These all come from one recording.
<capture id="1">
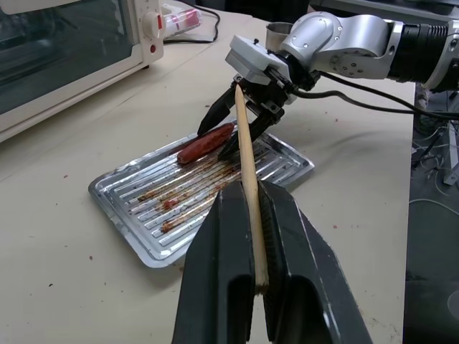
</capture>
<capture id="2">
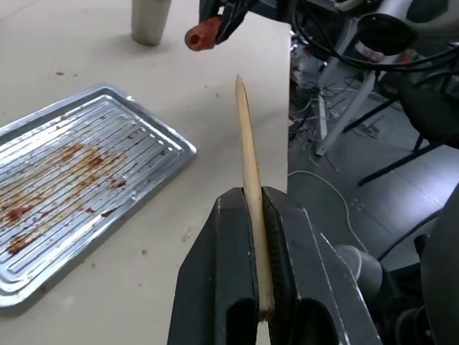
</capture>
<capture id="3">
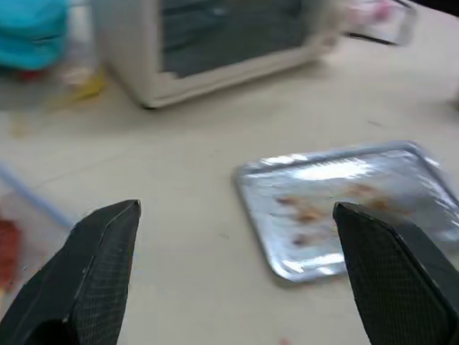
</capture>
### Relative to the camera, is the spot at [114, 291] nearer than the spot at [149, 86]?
Yes

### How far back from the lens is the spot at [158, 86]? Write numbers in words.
Three hundred eighty-one millimetres

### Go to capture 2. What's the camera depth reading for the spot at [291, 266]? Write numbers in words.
Sixty-four millimetres

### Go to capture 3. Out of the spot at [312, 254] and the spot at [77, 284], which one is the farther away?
The spot at [312, 254]

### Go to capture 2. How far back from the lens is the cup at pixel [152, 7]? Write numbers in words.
Four hundred fifty millimetres

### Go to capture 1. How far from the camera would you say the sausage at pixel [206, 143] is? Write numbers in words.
Three hundred thirty-three millimetres

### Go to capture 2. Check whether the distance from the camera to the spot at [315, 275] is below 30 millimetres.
No

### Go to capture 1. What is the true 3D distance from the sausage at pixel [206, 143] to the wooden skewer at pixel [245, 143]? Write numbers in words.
Two hundred eleven millimetres

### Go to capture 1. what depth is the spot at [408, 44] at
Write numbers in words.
Two hundred eighty-eight millimetres

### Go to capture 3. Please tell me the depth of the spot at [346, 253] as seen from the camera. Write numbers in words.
Ninety-eight millimetres

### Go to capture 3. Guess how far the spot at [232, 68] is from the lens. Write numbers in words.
Four hundred twelve millimetres

